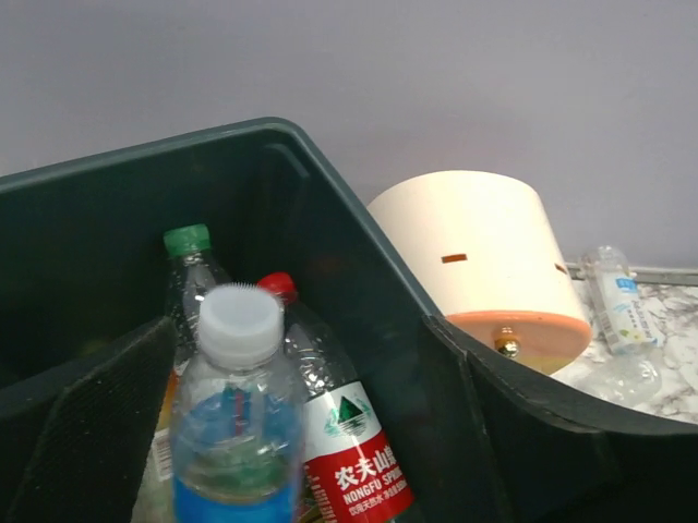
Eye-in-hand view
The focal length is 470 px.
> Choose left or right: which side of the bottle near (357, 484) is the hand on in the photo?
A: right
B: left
B
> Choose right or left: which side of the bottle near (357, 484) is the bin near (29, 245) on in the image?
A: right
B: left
B
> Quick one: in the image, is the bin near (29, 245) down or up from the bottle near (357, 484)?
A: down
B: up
B
